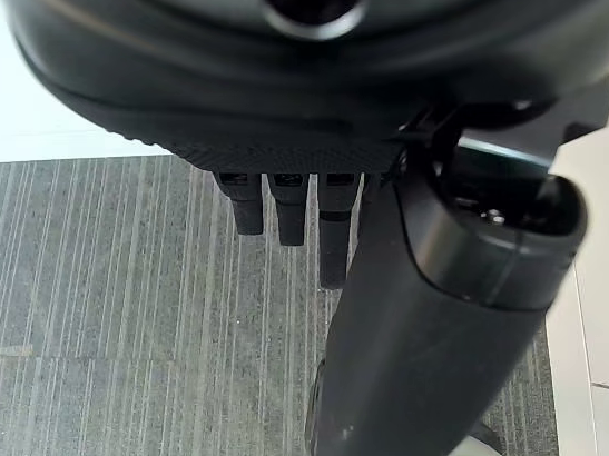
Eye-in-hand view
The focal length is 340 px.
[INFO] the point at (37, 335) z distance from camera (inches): 26.6
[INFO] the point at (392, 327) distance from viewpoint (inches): 2.4
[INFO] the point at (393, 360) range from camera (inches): 2.5
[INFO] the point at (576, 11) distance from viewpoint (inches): 1.7
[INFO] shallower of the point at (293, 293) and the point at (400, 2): point at (400, 2)
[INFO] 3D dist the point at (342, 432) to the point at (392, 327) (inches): 1.4
